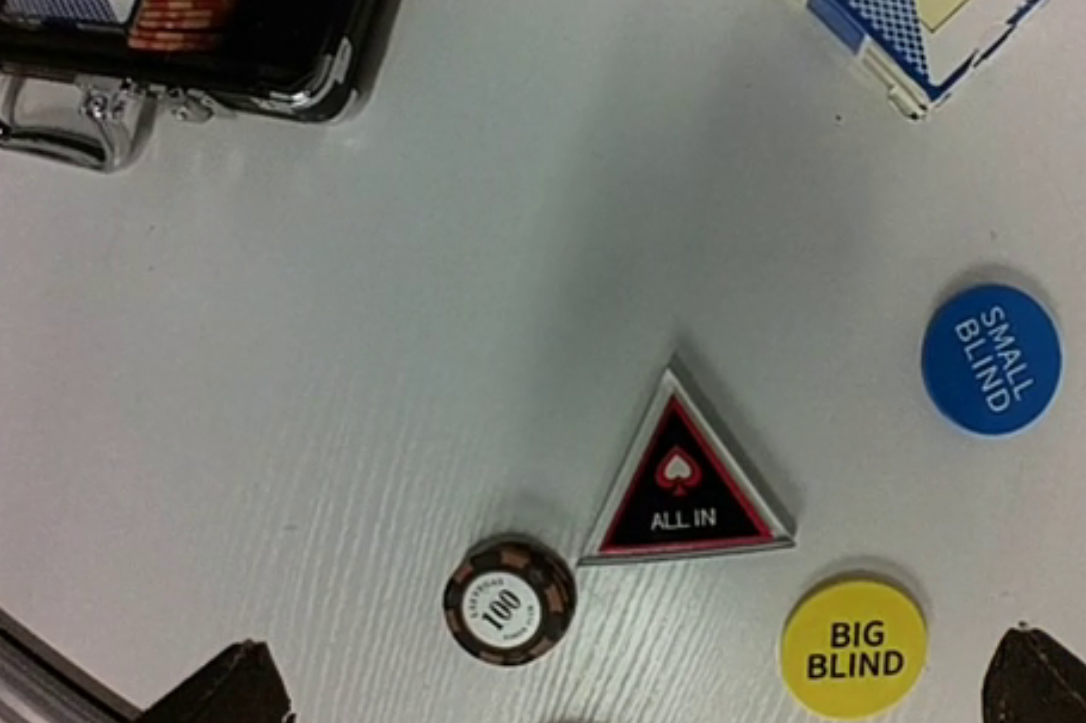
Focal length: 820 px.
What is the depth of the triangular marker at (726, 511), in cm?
26.7
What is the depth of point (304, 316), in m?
0.279
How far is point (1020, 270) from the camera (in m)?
0.263
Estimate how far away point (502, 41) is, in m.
0.287
